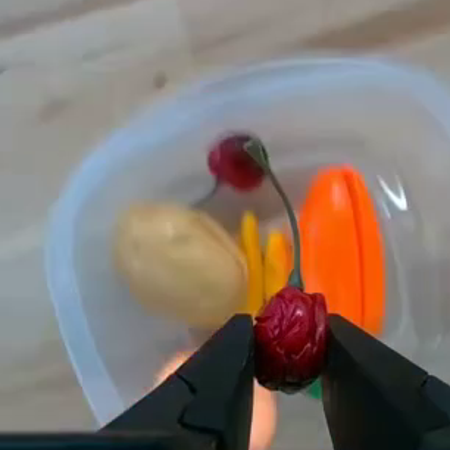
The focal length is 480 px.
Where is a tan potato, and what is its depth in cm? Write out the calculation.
Pixel: (177, 252)
Endpoints: (115, 239), (246, 286)
Size in the image = √((246 - 115)² + (286 - 239)²) = 139 px
Real size ≈ 5.8 cm
Distance from the camera = focal length · real size / size in the image = 480 · 5.8 / 139 = 20.0 cm
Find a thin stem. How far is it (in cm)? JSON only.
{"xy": [255, 149], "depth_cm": 20.5}
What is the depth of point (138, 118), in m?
0.207
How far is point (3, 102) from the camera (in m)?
0.206
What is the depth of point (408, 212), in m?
0.216
